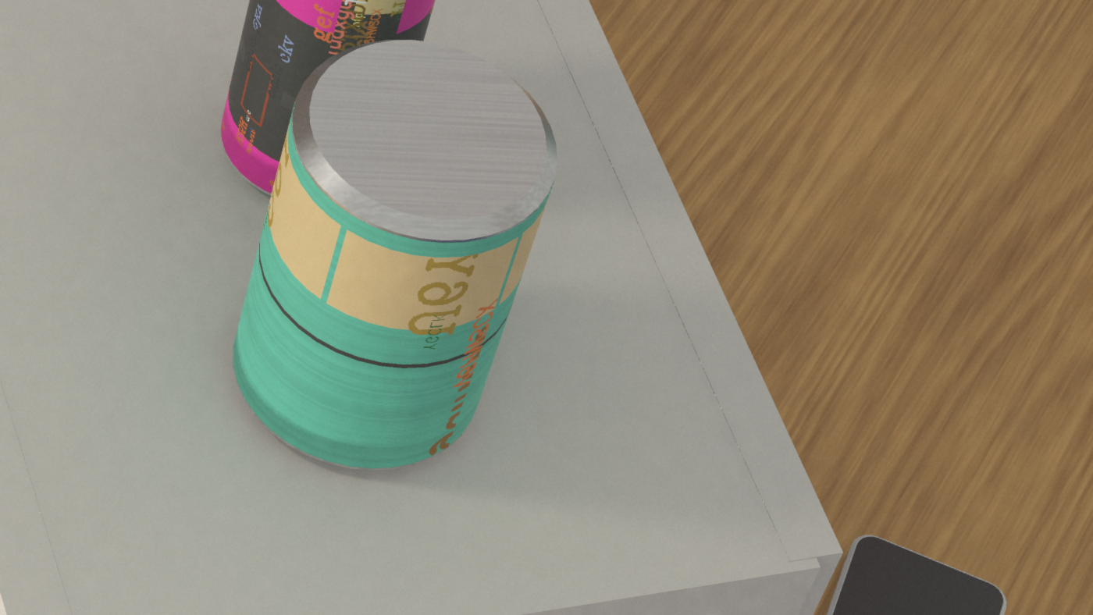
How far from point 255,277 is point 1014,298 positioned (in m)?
0.683

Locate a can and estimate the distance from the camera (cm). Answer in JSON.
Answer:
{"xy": [391, 252], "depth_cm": 96.4}

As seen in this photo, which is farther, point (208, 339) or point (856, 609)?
point (856, 609)

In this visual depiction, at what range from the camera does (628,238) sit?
112.3 centimetres

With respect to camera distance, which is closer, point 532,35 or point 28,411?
point 28,411

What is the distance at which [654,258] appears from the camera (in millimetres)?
1119

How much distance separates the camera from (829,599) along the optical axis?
1.498 metres

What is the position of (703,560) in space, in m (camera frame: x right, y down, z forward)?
(0.046, 0.074, 1.047)

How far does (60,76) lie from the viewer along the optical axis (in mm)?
1112

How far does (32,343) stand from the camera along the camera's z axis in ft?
3.421

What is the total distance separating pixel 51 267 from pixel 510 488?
15.1 cm

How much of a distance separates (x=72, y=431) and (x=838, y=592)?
538mm

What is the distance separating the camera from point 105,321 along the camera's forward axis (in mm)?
1054

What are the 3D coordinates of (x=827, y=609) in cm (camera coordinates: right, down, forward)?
(11.7, 12.5, 149.1)

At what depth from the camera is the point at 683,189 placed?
1632 millimetres

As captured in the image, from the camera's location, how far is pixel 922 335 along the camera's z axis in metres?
1.607

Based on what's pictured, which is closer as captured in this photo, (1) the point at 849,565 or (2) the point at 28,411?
(2) the point at 28,411

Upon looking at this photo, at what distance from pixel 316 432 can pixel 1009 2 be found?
81.6 centimetres
